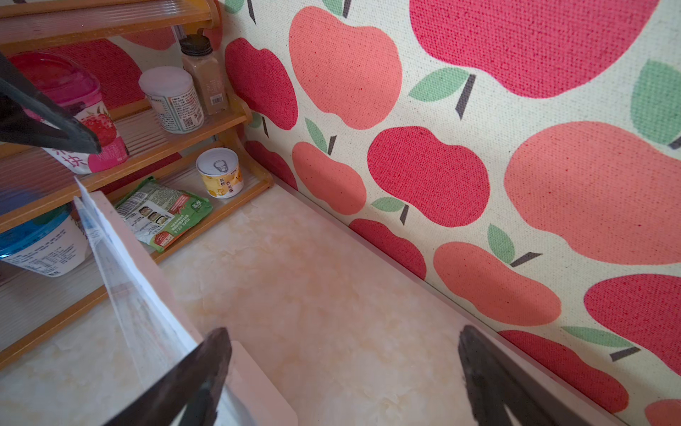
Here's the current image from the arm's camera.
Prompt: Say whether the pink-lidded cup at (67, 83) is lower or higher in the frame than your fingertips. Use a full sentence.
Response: In the frame, the pink-lidded cup at (67, 83) appears higher than the fingertips.

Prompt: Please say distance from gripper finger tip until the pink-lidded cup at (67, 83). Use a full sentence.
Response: The gap from the gripper tips to the pink-lidded cup at (67, 83) is around 38.5 centimeters.

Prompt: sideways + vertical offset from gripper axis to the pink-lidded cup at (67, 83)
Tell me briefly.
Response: Move 30.3 centimeters to the left and 8.3 centimeters up.

